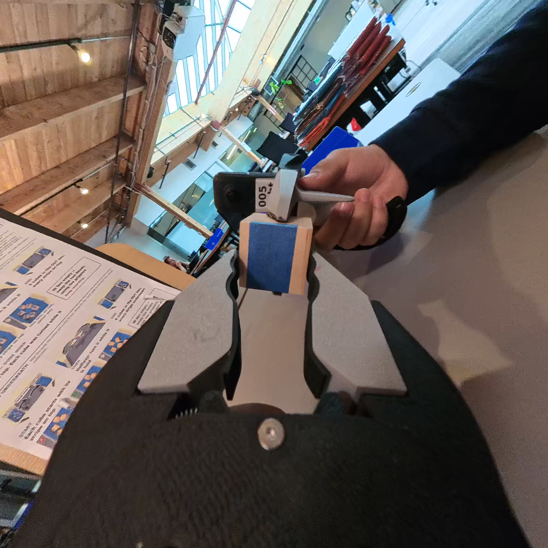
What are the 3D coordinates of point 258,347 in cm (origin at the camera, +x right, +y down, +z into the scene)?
(-2.7, 12.9, 40.6)

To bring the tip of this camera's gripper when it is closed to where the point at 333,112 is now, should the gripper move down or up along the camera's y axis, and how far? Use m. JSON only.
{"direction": "up", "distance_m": 1.058}

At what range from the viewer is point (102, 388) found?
0.062m

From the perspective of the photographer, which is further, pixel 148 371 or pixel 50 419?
pixel 50 419

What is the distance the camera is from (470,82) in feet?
0.711

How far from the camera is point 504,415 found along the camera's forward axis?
126mm

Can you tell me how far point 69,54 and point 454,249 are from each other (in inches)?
181.41

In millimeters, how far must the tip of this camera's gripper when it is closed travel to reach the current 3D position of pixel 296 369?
193

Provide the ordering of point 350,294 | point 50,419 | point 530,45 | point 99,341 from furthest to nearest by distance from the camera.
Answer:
1. point 99,341
2. point 50,419
3. point 530,45
4. point 350,294

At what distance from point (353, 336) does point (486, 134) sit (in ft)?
0.899

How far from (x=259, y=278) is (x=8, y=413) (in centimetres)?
42.9

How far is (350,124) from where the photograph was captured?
3.130m

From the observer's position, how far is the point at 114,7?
116.31 inches

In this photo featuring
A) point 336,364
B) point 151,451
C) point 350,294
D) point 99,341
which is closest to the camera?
point 151,451

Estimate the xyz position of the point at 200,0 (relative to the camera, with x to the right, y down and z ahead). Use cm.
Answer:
(-143.4, -534.7, 450.3)

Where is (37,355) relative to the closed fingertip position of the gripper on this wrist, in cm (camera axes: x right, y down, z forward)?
(-35.4, 13.7, 19.2)

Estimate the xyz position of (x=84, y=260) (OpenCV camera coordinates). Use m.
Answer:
(-0.356, -0.025, 0.431)

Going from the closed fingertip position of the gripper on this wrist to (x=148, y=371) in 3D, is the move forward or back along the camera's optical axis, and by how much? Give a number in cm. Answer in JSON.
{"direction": "back", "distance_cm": 8.6}

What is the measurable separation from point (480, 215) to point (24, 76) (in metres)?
4.352

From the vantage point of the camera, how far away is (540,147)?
20.1 cm

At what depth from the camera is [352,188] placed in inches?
8.89

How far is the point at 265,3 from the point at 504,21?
206.32 inches

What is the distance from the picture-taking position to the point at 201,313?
0.086m

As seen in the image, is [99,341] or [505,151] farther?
[99,341]

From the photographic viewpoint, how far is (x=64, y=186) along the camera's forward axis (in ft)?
12.464

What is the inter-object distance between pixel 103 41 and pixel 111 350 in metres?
4.745

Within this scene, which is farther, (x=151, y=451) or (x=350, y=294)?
(x=350, y=294)
